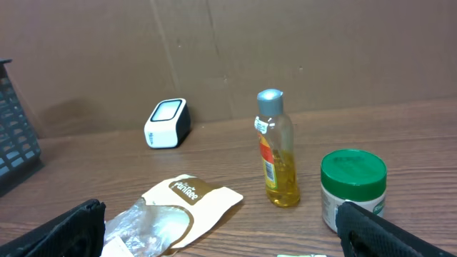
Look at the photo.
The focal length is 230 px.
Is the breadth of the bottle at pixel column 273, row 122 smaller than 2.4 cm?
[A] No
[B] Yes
[A]
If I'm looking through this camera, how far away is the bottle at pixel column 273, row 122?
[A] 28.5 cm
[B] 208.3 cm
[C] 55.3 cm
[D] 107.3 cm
[A]
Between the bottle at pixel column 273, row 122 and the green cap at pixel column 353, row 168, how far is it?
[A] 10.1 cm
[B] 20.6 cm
[A]
